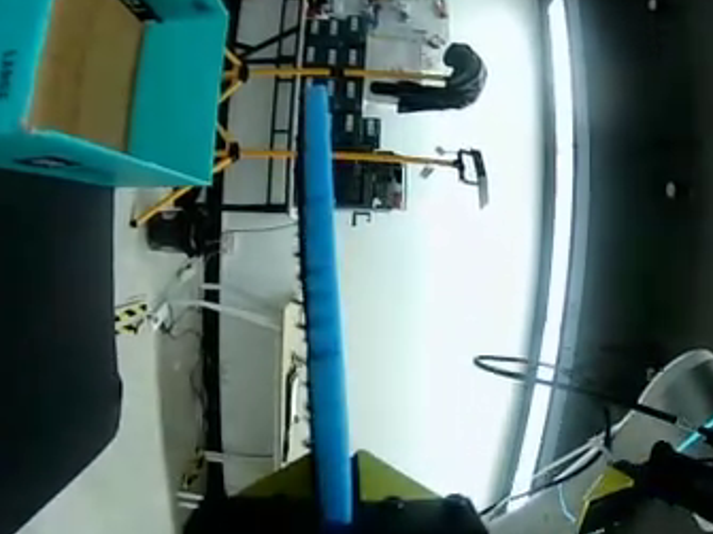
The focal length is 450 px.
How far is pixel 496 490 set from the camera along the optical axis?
3258 millimetres

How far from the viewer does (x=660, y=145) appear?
281.7 cm

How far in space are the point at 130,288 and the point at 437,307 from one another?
2.03 metres

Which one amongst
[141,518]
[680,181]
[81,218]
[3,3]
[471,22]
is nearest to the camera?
[3,3]

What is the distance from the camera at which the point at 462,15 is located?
3.06 m

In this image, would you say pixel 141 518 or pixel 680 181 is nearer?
pixel 141 518

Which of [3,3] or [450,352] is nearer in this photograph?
[3,3]

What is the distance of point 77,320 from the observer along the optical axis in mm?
519

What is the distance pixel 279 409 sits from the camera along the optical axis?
264.5 cm

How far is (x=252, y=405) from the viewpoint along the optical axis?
125.81 inches

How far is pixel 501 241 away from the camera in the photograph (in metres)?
3.14

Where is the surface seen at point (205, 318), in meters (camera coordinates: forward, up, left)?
(3.166, -0.370, 1.113)

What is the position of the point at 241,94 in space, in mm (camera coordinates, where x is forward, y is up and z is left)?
(2984, 1248, 808)

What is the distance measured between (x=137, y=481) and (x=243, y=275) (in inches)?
63.06

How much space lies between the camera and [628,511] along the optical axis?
6.81 inches

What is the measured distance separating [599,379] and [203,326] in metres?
3.04

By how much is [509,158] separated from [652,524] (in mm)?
2938

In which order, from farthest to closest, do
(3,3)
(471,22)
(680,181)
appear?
1. (471,22)
2. (680,181)
3. (3,3)

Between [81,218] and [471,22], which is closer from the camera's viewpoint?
[81,218]

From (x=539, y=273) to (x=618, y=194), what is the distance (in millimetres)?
872

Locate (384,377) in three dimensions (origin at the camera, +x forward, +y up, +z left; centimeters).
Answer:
(314.9, -79.0, -20.3)

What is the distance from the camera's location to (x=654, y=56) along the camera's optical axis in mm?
2757

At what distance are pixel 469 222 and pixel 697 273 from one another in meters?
1.74
